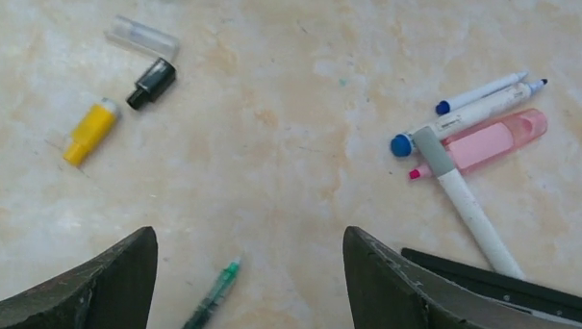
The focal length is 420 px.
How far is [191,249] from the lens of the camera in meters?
0.227

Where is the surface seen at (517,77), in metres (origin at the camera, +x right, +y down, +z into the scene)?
(0.164, -0.063, 0.318)

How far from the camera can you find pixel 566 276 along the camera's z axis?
28.6 cm

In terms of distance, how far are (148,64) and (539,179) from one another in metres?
0.277

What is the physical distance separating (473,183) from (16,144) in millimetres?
284

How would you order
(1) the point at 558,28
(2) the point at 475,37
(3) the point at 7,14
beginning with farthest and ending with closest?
1. (1) the point at 558,28
2. (2) the point at 475,37
3. (3) the point at 7,14

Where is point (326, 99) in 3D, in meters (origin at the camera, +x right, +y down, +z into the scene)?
(0.023, -0.042, 0.279)

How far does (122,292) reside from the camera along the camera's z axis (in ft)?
0.326

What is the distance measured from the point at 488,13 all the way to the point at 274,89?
0.190 meters

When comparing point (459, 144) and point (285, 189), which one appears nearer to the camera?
point (285, 189)

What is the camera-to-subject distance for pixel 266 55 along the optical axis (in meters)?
0.277

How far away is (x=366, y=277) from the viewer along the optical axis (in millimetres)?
113

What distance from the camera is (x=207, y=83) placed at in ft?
0.852

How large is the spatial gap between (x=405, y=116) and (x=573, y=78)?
156mm

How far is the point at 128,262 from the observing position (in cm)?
10.8

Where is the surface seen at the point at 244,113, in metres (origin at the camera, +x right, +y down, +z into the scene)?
(-0.029, -0.032, 0.261)

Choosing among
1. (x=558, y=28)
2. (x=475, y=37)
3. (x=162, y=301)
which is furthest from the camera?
(x=558, y=28)

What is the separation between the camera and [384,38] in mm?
305

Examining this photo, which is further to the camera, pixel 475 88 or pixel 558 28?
pixel 558 28

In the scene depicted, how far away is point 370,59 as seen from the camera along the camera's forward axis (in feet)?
0.976

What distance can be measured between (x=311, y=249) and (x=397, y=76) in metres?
0.138

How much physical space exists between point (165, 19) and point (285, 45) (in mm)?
79

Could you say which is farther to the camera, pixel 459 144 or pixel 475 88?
pixel 475 88
